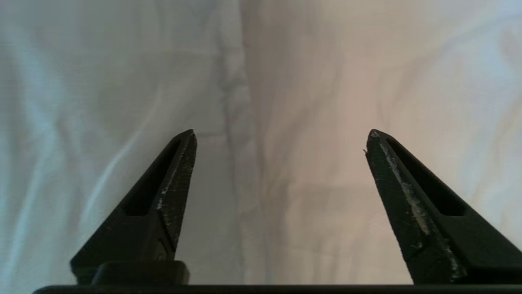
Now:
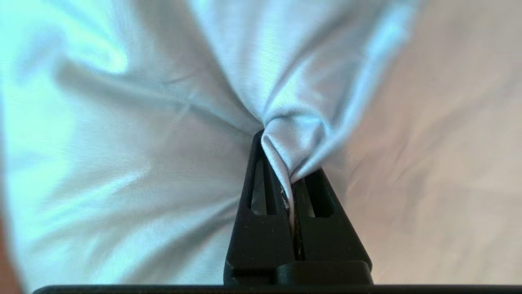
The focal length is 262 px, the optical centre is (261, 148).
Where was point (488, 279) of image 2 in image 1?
[360, 276]
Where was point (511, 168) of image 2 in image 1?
[352, 165]
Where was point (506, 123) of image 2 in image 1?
[336, 122]
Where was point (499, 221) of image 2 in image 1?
[355, 218]
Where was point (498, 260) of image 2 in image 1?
[364, 256]
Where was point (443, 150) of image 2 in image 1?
[291, 159]
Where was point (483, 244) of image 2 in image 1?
[348, 243]
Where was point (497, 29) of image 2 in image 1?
[306, 34]
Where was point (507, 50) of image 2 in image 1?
[319, 51]
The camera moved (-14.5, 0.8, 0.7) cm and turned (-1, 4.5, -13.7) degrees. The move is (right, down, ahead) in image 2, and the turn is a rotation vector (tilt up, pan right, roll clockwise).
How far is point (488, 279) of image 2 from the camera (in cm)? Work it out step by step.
Same point in image 1: (360, 276)
Lens distortion: small
Without the rotation = (360, 276) rotated by (1, -4.5, 13.7) degrees = (305, 285)
Disparity in x = 305 - 488 = -183 px
Pixels from centre = 305 - 261 = 44 px
Depth = (focal length * move right - pixels from centre * move ahead) / disparity = (262 * (-14.5) - 44 * 0.7) / (-183) = (-3799 - 30.8) / (-183) = -3829.8 / (-183) = 20.9 cm
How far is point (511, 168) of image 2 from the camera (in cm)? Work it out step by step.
Same point in image 1: (352, 165)
Lens distortion: too large to triangulate
Estimated depth: about 19.9 cm
